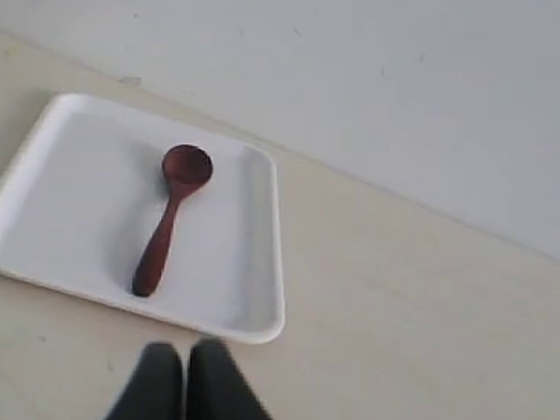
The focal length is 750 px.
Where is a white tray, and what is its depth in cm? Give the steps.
Location: (67, 219)
Endpoints: (6, 173), (281, 253)
Size in pixels = sqrt((281 - 6)**2 + (253 - 173)**2) = 286 px
True size ~ 19.5 cm
Depth = focal length * true size / size in pixels = 750 * 19.5 / 286 = 51.1 cm
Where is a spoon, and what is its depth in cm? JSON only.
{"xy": [186, 165], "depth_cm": 58.0}
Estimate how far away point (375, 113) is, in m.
0.655
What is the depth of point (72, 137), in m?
0.591
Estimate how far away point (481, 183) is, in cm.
65.5
